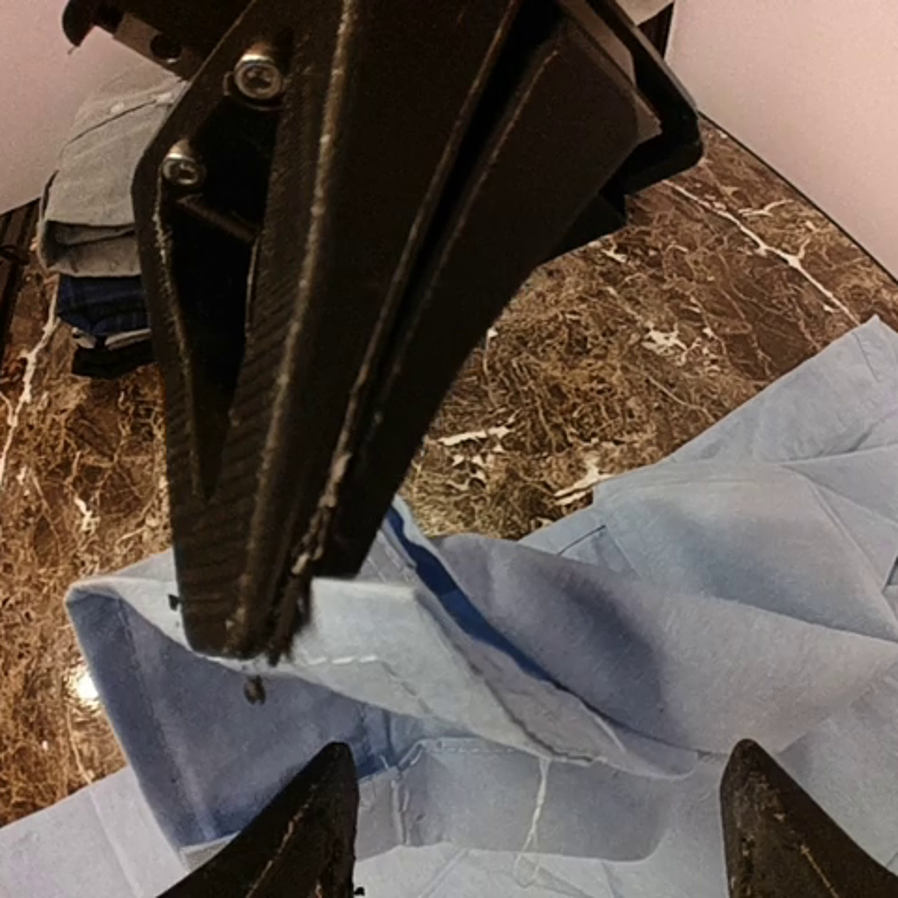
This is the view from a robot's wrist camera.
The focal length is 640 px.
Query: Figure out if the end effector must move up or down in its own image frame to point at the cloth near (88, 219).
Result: Up.
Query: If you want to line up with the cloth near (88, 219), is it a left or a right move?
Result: Left.
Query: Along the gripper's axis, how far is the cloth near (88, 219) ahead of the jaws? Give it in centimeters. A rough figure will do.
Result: About 26 centimeters.
